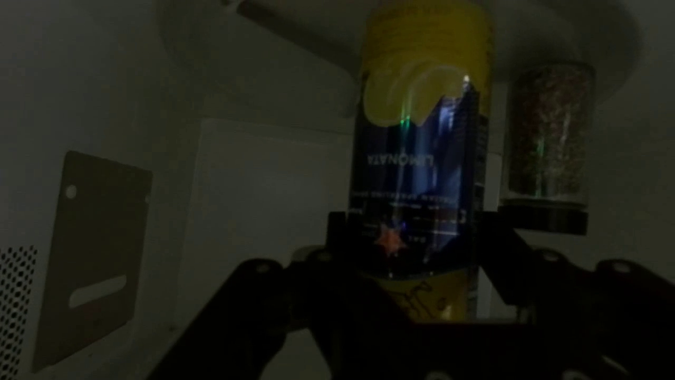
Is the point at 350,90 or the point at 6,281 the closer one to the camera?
the point at 6,281

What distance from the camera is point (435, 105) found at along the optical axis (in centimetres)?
14.4

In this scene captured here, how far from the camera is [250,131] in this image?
425mm

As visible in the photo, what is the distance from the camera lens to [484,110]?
15.3 cm

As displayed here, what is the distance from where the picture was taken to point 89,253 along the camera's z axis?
9.49 inches

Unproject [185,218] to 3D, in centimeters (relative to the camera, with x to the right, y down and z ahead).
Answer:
(-16.5, 2.9, 41.4)

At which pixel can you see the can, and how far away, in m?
[419, 159], 0.143 m

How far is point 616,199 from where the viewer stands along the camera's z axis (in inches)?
10.93

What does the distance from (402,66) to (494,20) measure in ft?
0.17

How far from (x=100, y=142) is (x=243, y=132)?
0.19 m

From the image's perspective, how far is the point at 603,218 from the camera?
0.28m

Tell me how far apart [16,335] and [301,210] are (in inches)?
10.92

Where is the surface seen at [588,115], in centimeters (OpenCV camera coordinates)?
(12.9, -4.0, 20.1)

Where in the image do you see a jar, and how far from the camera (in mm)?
(549, 136), 199 mm

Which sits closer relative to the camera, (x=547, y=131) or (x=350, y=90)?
(x=547, y=131)

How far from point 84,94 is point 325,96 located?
6.36 inches

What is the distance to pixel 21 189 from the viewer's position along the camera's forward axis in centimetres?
18.0

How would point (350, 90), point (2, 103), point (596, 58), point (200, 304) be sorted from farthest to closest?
point (200, 304), point (350, 90), point (596, 58), point (2, 103)

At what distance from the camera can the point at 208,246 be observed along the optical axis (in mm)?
422
